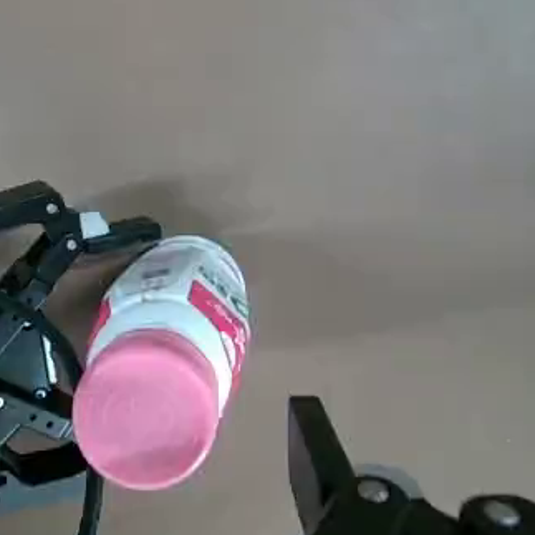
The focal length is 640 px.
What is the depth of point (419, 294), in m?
0.358
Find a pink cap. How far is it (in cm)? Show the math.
Location: (148, 400)
Endpoints: (145, 330), (145, 489)
Size in pixels = 489 − 330 = 159 px
Real size ≈ 4.1 cm
Distance = focal length × real size / size in pixels = 640 × 4.1 / 159 = 16.5 cm
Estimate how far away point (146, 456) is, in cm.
16.8
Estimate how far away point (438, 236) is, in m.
0.357
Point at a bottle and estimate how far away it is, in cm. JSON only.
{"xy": [169, 338], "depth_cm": 18.0}
